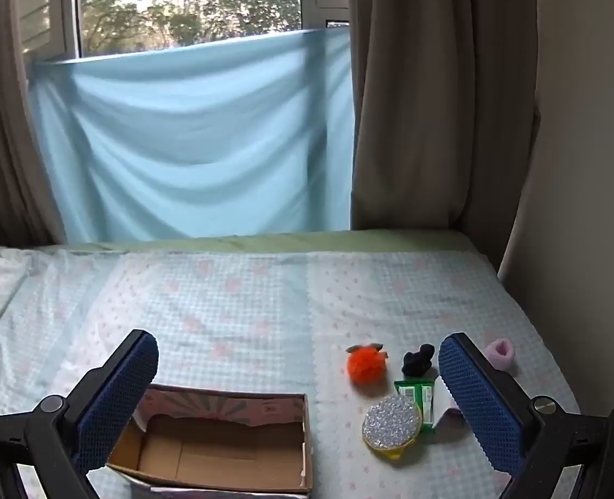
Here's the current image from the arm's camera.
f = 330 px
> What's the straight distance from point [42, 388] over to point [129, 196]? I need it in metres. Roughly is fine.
0.78 metres
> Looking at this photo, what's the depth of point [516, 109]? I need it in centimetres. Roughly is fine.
76 centimetres
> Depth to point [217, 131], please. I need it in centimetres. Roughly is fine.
102 centimetres
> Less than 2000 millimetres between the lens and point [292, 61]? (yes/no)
Yes
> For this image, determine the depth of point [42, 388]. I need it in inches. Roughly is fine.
20 inches
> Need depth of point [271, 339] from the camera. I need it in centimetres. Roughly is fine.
69 centimetres
